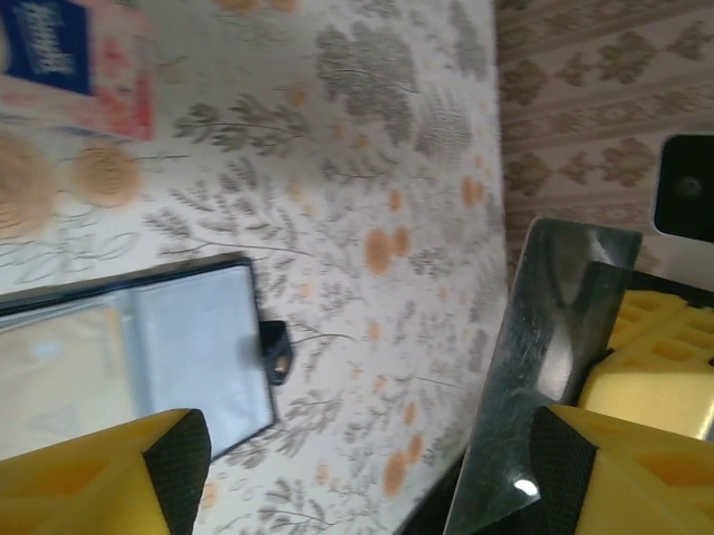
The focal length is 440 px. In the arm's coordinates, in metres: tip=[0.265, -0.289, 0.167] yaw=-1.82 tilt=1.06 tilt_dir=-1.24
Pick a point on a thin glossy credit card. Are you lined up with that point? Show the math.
Thin glossy credit card: pixel (558, 322)
Spot straight below the gripper: (78, 367)
Gap right in the image ≈ 0.045 m
Gap up in the image ≈ 0.020 m
Image right, in the arm's axes = (cos(yaw), sin(yaw)) = (cos(-1.82), sin(-1.82)) = (-0.247, -0.969)
Image up, in the arm's axes = (-sin(yaw), cos(yaw)) = (0.969, -0.247)
Move = gap right · image right + gap up · image up = 0.045 · (-0.247, -0.969) + 0.020 · (0.969, -0.247) = (0.008, -0.049) m
Target = tip + move = (0.265, -0.289) + (0.008, -0.049) = (0.273, -0.338) m
Length of the move = √(0.008² + (-0.049)²) = 0.050 m
Lined up (within 0.02 m)? 0.050 ≥ 0.02, so no
